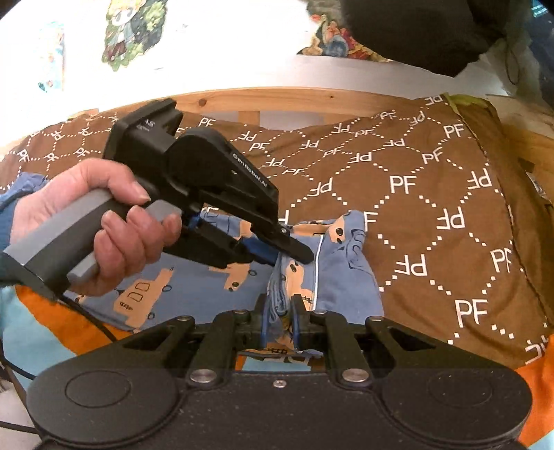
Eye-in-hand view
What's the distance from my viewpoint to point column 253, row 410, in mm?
About 45 mm
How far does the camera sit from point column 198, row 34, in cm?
About 47.6 cm
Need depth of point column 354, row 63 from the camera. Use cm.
About 47.3 cm
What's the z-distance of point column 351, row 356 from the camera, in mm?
About 65 mm
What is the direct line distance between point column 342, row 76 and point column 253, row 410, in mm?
About 618 mm
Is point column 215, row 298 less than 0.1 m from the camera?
No
